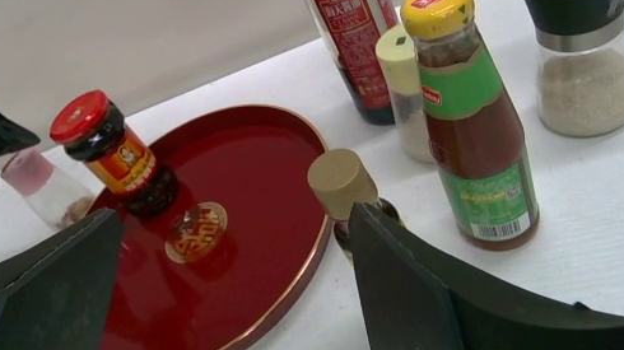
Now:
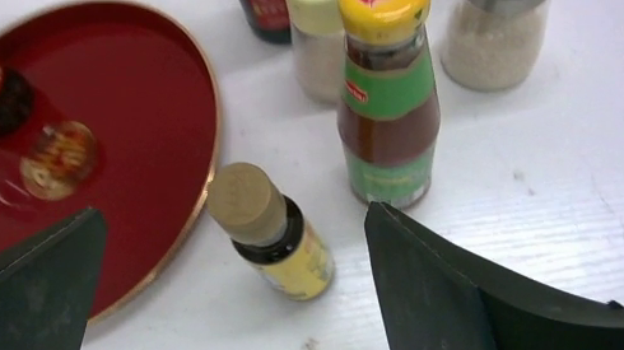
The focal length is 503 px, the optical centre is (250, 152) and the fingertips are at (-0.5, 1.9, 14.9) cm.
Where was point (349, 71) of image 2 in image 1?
[422, 77]
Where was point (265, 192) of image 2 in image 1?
[354, 167]
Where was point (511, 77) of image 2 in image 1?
[610, 117]
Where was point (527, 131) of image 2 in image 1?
out of view
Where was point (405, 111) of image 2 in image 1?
[477, 108]
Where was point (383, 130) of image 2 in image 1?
[463, 131]
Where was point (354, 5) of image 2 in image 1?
[412, 12]
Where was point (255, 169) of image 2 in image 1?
[347, 151]
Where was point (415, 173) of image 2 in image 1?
[511, 189]
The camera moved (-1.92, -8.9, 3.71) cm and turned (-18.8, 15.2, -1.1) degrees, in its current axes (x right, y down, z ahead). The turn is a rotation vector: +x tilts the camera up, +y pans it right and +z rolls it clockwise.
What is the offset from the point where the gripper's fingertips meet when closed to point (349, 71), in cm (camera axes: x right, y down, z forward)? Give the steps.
In image 1: (422, 77)
Lens distortion: small
With the camera's turn undone = (422, 77) rotated by (18.8, -15.2, 1.1) degrees = (295, -96)
Shift in y = -96 − 71 = -167 px
Pixels from centre = -96 − 152 = -248 px
Depth = (focal length × move down − pixels from centre × move ahead) / shift = (503 × (-8.9) − (-248) × 3.71) / (-167) = (-4476.7 − (-920.08)) / (-167) = -3556.62 / (-167) = 21.3 cm
Right of the camera = (x − centre x) × depth / focal length = (349 − 250) × 21.3 / 503 = 4.2 cm
Down from the camera = (y − centre y) × depth / focal length = (71 − 152) × 21.3 / 503 = -3.4 cm
From the fingertips = (right, down, depth) − fingertips = (4.2, -3.4, 21.3) − (-0.5, 1.9, 14.9) = (4.7, -5.3, 6.4) cm
Is that point where the fingertips would close? no
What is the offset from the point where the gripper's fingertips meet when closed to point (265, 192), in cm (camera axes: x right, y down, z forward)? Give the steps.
In image 1: (354, 167)
Lens distortion: small
With the camera's turn undone = (354, 167) rotated by (18.8, -15.2, 1.1) degrees = (221, -2)
Shift in y = -2 − 192 = -194 px
Pixels from centre = -2 − 152 = -154 px
Depth = (focal length × move down − pixels from centre × move ahead) / shift = (503 × (-8.9) − (-154) × 3.71) / (-194) = (-4476.7 − (-571.34)) / (-194) = -3905.36 / (-194) = 20.1 cm
Right of the camera = (x − centre x) × depth / focal length = (265 − 250) × 20.1 / 503 = 0.6 cm
Down from the camera = (y − centre y) × depth / focal length = (192 − 152) × 20.1 / 503 = 1.6 cm
From the fingertips = (right, down, depth) − fingertips = (0.6, 1.6, 20.1) − (-0.5, 1.9, 14.9) = (1.1, -0.3, 5.2) cm
Is that point where the fingertips would close? no
